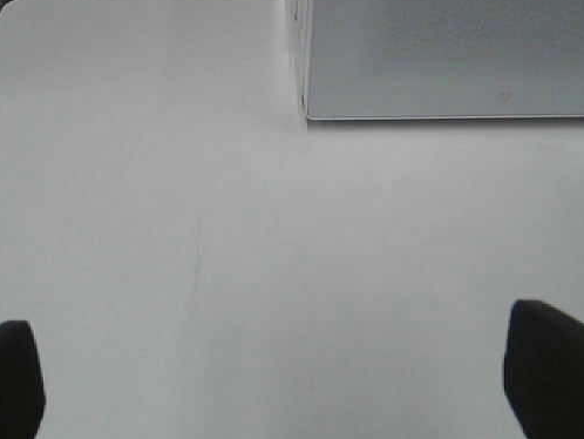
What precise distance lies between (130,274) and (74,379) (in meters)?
0.087

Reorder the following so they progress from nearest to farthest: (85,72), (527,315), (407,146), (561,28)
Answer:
(527,315)
(561,28)
(407,146)
(85,72)

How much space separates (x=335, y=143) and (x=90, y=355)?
27.8cm

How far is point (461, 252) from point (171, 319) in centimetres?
22.7

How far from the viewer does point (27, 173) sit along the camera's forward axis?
0.504 metres

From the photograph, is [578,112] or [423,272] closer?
[423,272]

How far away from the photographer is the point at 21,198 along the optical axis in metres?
0.485

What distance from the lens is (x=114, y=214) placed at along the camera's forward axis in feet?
1.562

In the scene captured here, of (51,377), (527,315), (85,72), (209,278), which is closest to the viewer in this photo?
(527,315)

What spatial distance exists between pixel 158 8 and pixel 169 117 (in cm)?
19.9

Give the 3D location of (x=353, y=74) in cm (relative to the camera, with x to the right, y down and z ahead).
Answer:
(5.2, -12.3, 49.3)

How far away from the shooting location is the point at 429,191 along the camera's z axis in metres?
0.497

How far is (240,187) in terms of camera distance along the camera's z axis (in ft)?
1.633

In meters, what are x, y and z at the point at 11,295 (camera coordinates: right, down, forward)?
(-0.206, 0.056, 0.424)

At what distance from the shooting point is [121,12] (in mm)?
673

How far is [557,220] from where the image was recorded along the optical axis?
479 mm

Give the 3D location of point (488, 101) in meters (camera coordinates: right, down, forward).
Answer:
(0.175, -0.105, 0.523)

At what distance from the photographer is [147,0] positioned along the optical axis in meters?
0.690

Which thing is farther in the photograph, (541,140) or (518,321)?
(541,140)

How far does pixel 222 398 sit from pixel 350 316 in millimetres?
107

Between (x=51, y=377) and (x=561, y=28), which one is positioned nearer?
(x=51, y=377)

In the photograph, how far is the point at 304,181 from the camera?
50.3 cm

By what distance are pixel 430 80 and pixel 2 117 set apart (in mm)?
400
